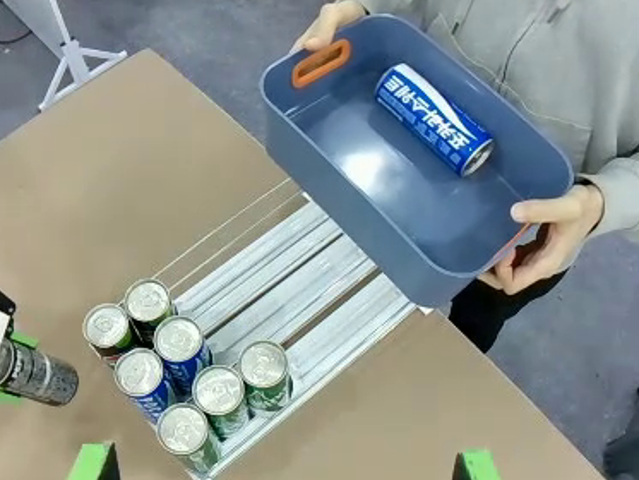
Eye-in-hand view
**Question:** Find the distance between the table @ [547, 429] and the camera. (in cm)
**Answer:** 72.6 centimeters

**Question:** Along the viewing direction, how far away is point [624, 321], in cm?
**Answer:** 179.9 centimeters

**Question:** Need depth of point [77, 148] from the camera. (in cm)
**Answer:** 91.5 centimeters

